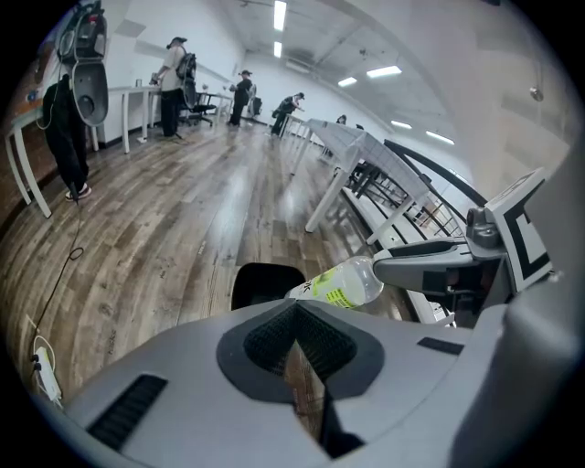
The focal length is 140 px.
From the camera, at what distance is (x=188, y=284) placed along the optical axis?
49.7 cm

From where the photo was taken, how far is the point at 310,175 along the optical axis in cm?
203.1

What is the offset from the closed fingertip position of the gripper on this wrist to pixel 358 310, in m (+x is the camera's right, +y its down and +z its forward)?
(0.373, 0.414, 0.612)

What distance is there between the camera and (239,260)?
68.1cm

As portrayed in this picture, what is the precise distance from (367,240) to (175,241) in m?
1.52

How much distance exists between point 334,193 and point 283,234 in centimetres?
42.4

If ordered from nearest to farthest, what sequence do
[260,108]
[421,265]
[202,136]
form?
[421,265] → [202,136] → [260,108]

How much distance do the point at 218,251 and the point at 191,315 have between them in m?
0.33

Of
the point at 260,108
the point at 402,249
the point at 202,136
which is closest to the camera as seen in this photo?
the point at 402,249

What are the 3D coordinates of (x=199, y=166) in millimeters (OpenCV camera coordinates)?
(-931, -641, 1131)

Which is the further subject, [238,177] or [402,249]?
[238,177]

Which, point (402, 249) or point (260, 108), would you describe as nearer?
point (402, 249)

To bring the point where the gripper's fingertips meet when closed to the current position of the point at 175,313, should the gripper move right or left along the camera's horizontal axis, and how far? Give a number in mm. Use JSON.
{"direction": "left", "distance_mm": 480}

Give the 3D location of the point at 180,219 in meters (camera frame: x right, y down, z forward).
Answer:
(-0.678, -0.073, 0.687)

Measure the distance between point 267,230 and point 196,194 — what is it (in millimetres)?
604

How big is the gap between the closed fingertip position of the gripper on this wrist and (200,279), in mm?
628

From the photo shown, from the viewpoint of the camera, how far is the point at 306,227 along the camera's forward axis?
104.4 cm

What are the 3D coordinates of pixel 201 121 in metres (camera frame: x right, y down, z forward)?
(-2.365, -2.823, 2.555)

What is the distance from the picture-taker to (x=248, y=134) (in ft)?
8.79

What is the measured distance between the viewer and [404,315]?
2.648 feet

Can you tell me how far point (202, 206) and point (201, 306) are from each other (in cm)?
64.5

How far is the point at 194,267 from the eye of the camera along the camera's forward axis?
55.8 centimetres

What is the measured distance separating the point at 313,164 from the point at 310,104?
4.03 m

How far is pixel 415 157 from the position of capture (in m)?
1.07

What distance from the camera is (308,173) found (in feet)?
6.87

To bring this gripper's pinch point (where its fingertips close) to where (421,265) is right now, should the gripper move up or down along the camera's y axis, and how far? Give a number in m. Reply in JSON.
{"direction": "up", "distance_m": 0.025}

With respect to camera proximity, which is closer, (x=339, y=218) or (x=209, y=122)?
(x=339, y=218)
